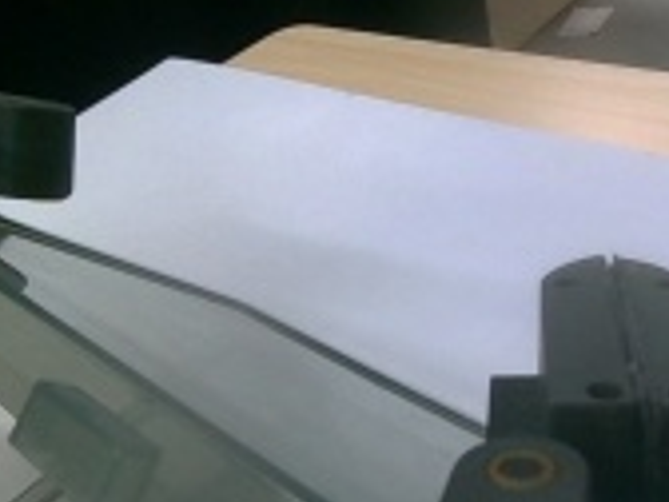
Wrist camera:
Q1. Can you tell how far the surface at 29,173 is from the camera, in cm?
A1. 22.8 centimeters

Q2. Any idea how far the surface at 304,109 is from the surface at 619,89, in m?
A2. 0.178 meters

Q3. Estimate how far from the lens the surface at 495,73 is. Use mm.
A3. 523 millimeters

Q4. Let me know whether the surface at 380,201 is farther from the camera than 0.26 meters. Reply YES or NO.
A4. YES

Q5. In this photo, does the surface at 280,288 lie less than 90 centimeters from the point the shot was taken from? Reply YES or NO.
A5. YES

